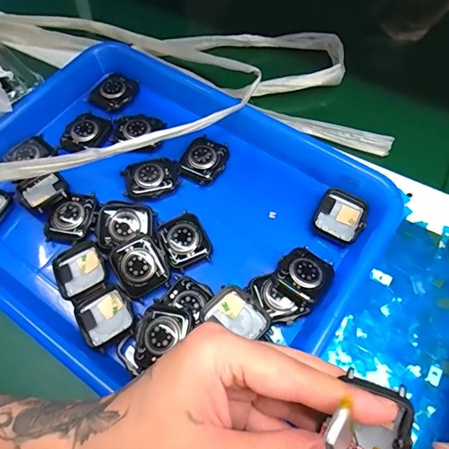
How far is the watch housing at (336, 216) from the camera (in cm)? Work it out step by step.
Edges: (317, 205), (364, 228)
True size ≈ 4.2 cm
Size in the image = sqrt((364 - 317)^2 + (228 - 205)^2) = 52 px
Focal length ≈ 390 px
Distance from the camera = focal length * true size / size in the image = 390 * 4.2 / 52 = 31.5 cm
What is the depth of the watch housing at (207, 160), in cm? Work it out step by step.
Edges: (217, 142), (196, 182)
True size ≈ 4.0 cm
Size in the image = sqrt((217 - 196)^2 + (182 - 142)^2) = 45 px
Distance from the camera = focal length * true size / size in the image = 390 * 4.0 / 45 = 34.7 cm
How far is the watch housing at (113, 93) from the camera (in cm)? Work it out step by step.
Edges: (98, 108), (129, 78)
True size ≈ 4.2 cm
Size in the image = sqrt((129 - 98)^2 + (108 - 78)^2) = 43 px
Distance from the camera = focal length * true size / size in the image = 390 * 4.2 / 43 = 38.1 cm
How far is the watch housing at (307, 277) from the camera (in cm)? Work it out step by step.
Edges: (279, 260), (326, 291)
True size ≈ 4.2 cm
Size in the image = sqrt((326 - 279)^2 + (291 - 260)^2) = 56 px
Distance from the camera = focal length * true size / size in the image = 390 * 4.2 / 56 = 29.2 cm
